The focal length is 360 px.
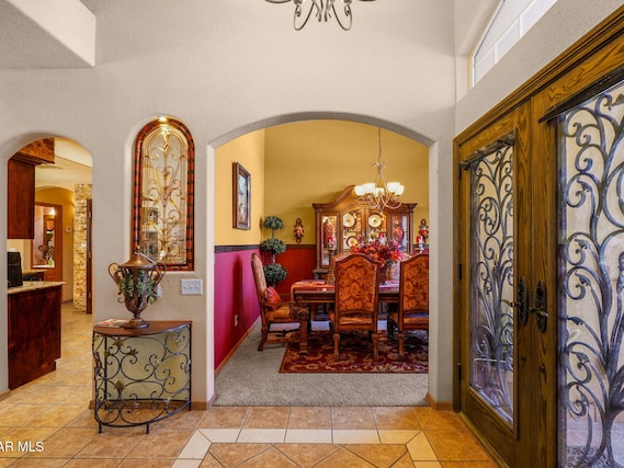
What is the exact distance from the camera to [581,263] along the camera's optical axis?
1564 mm

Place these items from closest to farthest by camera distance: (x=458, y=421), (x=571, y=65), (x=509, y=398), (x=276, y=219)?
1. (x=571, y=65)
2. (x=509, y=398)
3. (x=458, y=421)
4. (x=276, y=219)

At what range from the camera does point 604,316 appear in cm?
144

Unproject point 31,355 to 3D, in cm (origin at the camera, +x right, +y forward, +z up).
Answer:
(-271, 349, -118)

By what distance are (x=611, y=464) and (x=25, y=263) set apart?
9.52 meters

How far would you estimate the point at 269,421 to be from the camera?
2701 millimetres

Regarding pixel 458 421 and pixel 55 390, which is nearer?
pixel 458 421

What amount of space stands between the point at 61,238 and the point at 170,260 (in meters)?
6.95

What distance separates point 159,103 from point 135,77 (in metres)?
0.28

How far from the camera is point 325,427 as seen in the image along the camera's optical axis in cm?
260

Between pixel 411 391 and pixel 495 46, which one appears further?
pixel 411 391

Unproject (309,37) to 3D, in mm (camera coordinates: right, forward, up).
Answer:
(-17, 2907, 1602)

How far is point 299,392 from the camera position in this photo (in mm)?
3160

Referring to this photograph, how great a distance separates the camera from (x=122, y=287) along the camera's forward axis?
8.68 ft

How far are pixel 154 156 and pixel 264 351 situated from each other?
102 inches

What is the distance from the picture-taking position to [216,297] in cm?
378

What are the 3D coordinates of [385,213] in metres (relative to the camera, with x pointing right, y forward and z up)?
(1.32, 6.38, 0.37)

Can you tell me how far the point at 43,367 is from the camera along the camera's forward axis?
3.63 m

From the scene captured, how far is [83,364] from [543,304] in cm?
450

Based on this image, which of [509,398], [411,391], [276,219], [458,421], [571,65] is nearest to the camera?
[571,65]

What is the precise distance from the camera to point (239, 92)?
2.92 metres

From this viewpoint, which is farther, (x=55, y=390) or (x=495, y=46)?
(x=55, y=390)

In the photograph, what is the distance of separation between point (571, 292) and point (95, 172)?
331 centimetres
